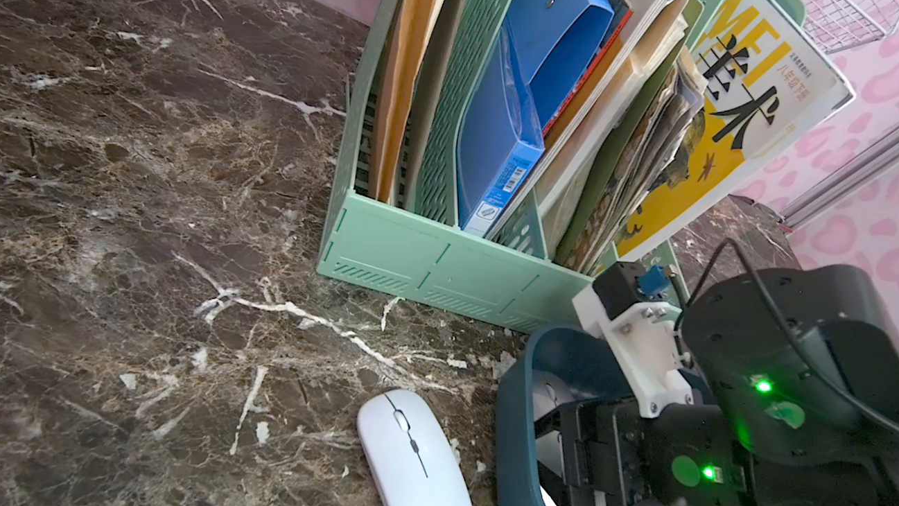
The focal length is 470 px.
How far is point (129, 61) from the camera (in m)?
0.410
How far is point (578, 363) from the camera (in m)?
0.393
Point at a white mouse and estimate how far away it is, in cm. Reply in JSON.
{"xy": [407, 449], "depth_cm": 30.5}
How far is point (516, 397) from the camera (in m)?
0.327
